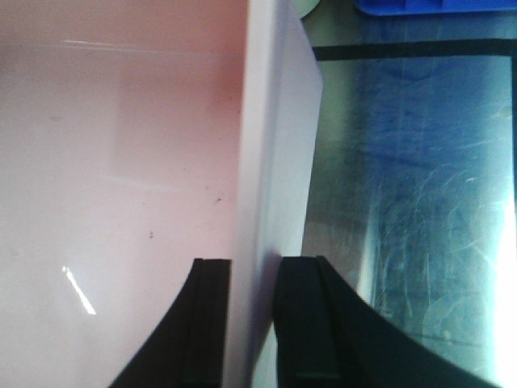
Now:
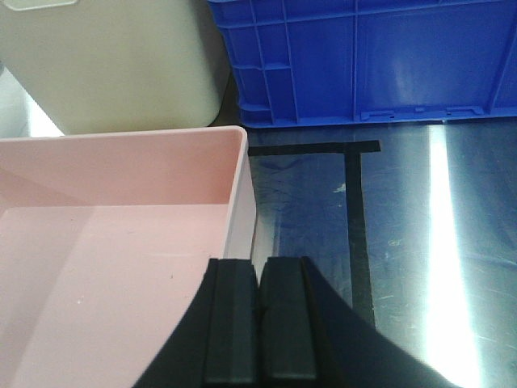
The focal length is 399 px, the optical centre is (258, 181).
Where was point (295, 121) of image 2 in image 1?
[439, 5]
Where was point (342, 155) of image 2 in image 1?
[507, 59]
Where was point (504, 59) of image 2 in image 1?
out of view
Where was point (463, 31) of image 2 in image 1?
out of view
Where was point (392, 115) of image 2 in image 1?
out of view
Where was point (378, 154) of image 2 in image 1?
out of view
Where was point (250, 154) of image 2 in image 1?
[368, 55]
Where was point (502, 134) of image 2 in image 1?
out of view
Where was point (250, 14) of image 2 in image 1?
out of view
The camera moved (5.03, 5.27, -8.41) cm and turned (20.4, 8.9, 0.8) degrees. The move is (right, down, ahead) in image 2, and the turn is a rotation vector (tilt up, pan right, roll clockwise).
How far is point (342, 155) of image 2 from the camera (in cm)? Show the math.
In image 1: (507, 59)
Lens distortion: small
Without the rotation = (507, 59) rotated by (-20.4, -8.9, -0.8) degrees = (419, 206)
Parallax in x = 419 - 342 = 77 px
Pixels from centre = 419 - 258 = 161 px
Depth = (focal length * move right - pixels from centre * move ahead) / parallax = (399 * 5.03 - 161 * (-8.41)) / 77 = (2006.97 - (-1354.01)) / 77 = 3360.98 / 77 = 43.6 cm
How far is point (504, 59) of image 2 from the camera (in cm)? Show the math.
In image 1: out of view, so can't triangulate
Depth by eye ~ 38.5 cm
